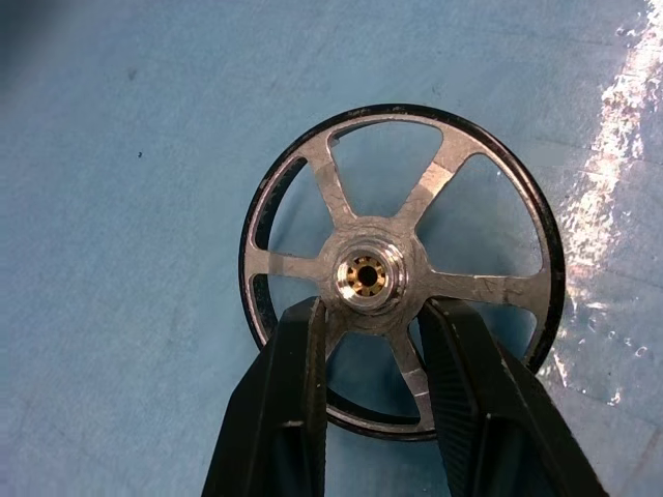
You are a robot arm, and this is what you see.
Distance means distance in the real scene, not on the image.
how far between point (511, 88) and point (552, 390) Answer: 0.104 m
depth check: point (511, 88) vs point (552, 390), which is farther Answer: point (511, 88)
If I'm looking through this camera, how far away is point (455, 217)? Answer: 0.135 m
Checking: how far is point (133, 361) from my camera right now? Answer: 0.162 m
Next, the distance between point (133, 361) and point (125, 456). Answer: 0.035 m
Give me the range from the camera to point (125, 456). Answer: 0.152 m
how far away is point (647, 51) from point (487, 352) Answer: 0.131 m
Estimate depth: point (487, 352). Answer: 0.071 m
